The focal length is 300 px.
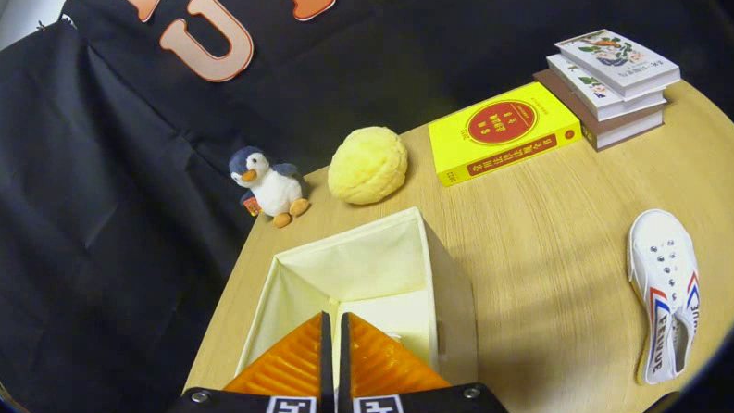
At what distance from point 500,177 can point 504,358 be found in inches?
12.38

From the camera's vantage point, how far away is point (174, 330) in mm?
767

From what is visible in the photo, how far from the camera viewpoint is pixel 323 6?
0.53 meters

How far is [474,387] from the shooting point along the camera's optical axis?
7.4 centimetres

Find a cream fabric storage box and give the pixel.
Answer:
[449,281]

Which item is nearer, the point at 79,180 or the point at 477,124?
the point at 477,124

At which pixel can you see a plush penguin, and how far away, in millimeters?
[271,185], 652 millimeters

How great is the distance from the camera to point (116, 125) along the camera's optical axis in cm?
71.7

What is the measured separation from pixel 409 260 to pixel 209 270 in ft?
2.90

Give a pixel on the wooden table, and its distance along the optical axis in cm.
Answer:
[547,235], 34.1 cm

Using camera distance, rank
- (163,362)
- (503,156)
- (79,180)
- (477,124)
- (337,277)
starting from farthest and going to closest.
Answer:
(163,362), (79,180), (477,124), (503,156), (337,277)

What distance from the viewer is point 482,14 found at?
0.50 meters

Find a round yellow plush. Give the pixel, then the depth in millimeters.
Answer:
[367, 165], 517 millimeters

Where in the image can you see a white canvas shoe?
(664, 290)

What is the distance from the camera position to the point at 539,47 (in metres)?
0.52

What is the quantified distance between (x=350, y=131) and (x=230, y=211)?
0.54 metres

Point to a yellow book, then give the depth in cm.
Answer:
[501, 131], 46.8 cm

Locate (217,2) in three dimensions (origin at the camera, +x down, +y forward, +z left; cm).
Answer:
(-58.9, 52.4, 36.1)

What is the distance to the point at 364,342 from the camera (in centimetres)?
11.6

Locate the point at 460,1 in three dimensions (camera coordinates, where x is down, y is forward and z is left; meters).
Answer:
(-0.493, 0.483, -0.217)

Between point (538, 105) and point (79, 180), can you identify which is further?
point (79, 180)

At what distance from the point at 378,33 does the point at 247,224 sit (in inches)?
32.77

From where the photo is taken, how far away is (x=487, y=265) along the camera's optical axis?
36.3cm
